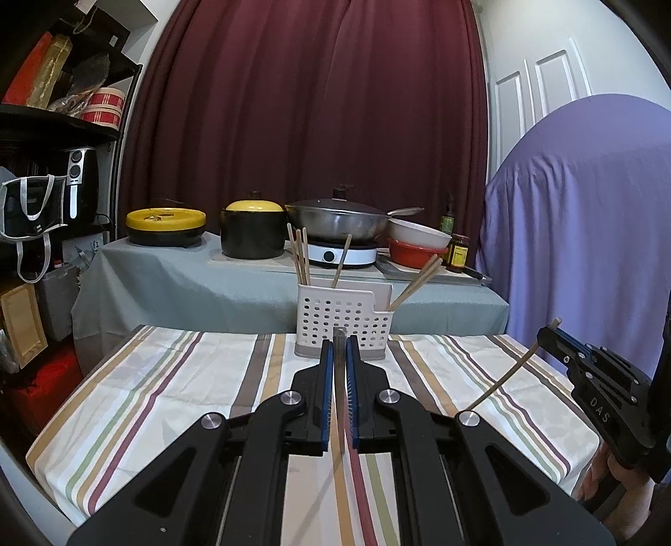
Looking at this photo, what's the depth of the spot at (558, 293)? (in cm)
58.7 cm

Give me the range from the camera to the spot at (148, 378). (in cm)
32.7 cm

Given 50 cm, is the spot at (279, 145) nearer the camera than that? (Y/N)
N

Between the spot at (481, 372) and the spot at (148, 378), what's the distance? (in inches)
25.6 in

